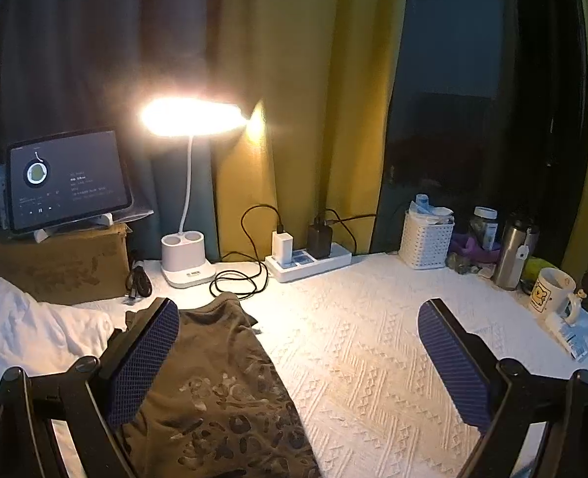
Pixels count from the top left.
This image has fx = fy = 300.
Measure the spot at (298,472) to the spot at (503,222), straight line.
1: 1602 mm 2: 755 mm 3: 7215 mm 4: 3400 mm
2
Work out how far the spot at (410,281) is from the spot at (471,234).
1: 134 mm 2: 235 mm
2
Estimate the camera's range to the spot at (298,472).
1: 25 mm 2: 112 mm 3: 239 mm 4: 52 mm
3
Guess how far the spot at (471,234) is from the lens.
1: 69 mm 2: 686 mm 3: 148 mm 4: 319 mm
2
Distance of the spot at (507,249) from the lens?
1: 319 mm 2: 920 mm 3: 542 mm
3
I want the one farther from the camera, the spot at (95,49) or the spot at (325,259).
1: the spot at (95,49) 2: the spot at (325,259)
2
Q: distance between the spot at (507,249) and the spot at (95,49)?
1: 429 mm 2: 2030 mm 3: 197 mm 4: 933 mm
4
